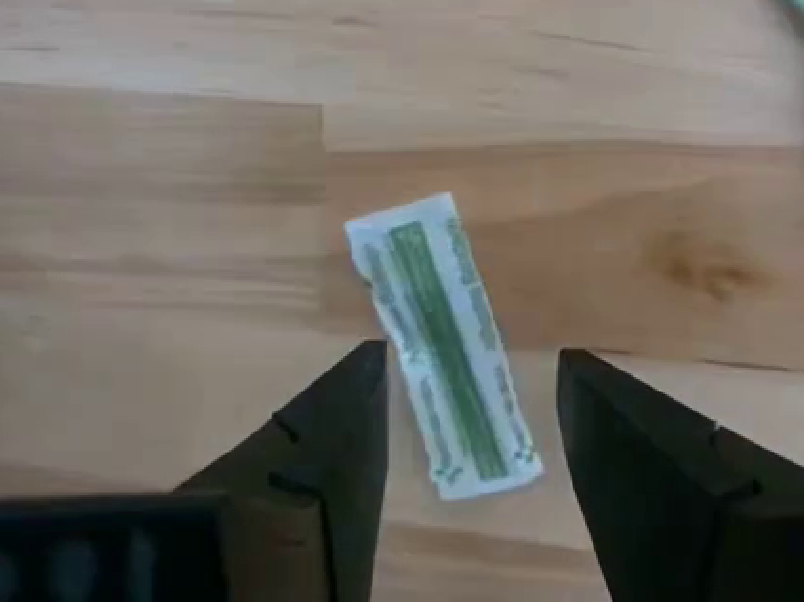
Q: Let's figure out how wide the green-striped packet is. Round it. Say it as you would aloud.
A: two centimetres
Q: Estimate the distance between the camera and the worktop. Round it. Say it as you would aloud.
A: eleven centimetres
